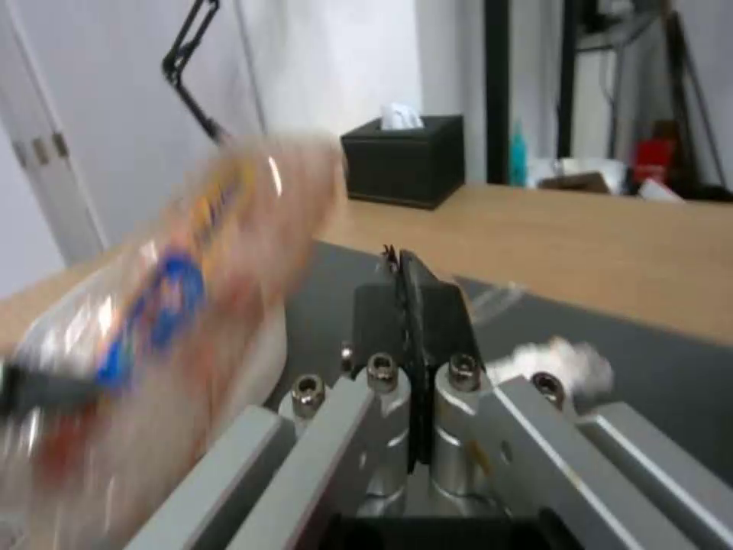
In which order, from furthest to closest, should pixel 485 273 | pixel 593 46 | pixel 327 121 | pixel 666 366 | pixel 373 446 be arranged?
pixel 593 46 > pixel 327 121 > pixel 485 273 > pixel 666 366 > pixel 373 446

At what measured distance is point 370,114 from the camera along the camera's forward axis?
812mm

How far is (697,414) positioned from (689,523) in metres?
0.274

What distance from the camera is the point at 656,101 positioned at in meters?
2.027

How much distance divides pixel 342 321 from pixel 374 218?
0.817 feet

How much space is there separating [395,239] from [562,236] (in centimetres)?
23.2

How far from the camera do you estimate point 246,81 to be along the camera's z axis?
3.306ft

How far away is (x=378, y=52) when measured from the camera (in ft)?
2.436

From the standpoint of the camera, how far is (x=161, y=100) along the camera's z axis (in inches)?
37.76

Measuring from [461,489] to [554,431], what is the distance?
3.3 cm

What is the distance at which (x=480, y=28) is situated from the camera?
83.5 centimetres

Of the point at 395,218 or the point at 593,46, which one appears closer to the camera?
the point at 395,218

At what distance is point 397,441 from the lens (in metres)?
0.089

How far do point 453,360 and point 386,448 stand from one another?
0.89 inches

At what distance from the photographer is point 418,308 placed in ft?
0.356

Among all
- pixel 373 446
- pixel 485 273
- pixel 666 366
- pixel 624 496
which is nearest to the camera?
pixel 624 496

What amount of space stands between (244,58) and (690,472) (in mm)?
1103

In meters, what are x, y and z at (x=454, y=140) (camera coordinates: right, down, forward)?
(0.155, -0.180, 0.660)

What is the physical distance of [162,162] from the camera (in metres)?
1.006

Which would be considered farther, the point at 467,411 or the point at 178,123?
the point at 178,123

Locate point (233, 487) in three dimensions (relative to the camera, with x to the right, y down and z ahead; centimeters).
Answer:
(-2.3, 2.7, 6.2)

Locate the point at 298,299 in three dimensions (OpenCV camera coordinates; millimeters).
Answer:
(-90, 24, 482)

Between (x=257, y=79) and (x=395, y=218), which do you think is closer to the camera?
(x=395, y=218)
